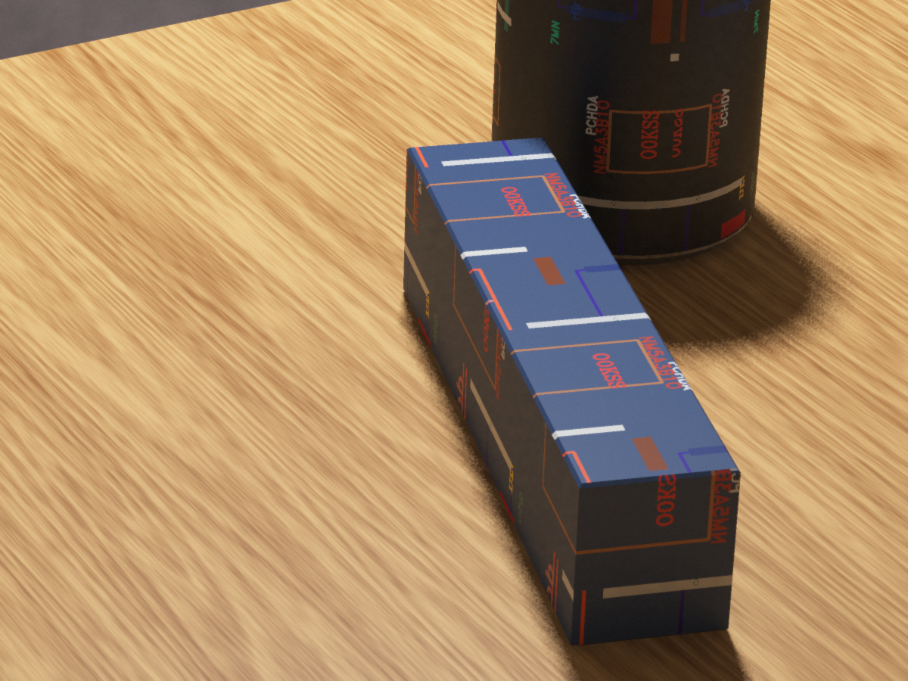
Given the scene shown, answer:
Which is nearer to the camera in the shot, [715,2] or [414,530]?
[414,530]

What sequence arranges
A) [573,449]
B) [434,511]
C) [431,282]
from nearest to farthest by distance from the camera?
[573,449] < [434,511] < [431,282]

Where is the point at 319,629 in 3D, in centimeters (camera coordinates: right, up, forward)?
(-3.0, -6.5, 79.5)

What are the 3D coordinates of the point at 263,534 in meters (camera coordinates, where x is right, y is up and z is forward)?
(-0.045, -0.046, 0.830)

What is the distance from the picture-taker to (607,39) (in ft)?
3.020

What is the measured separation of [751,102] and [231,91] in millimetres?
177

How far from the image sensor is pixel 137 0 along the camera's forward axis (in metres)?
2.437

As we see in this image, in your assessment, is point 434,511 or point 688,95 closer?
point 434,511

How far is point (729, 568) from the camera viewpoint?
2.594 ft

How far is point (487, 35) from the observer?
42.84 inches

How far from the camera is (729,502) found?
30.79 inches

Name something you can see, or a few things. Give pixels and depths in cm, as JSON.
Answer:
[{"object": "box", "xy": [570, 395], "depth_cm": 80.5}]

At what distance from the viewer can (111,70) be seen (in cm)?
105.7

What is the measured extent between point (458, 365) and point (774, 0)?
0.930 ft

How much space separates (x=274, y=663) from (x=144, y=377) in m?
0.134

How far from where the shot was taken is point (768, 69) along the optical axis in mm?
1072

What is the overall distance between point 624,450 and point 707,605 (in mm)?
41

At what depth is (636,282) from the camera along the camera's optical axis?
947 mm
